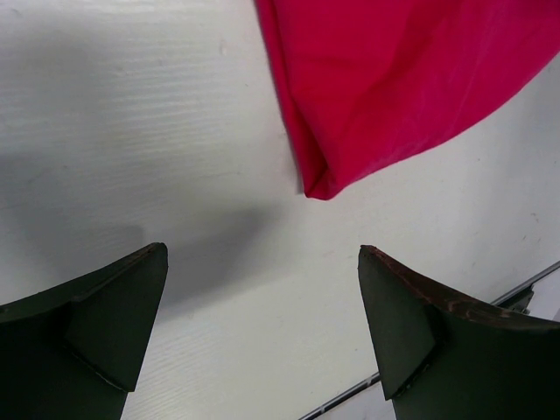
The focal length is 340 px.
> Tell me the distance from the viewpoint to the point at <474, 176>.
roughly 0.303 metres
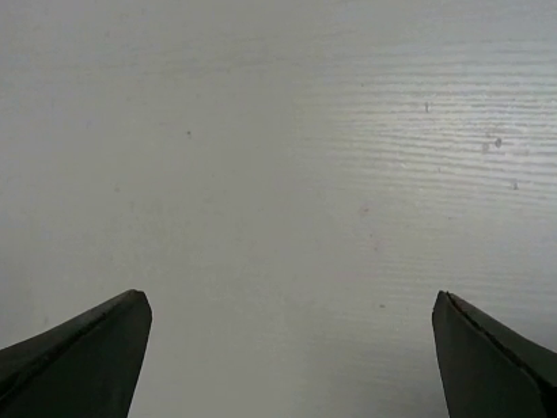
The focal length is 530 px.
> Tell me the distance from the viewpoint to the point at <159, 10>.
roughly 0.361 metres
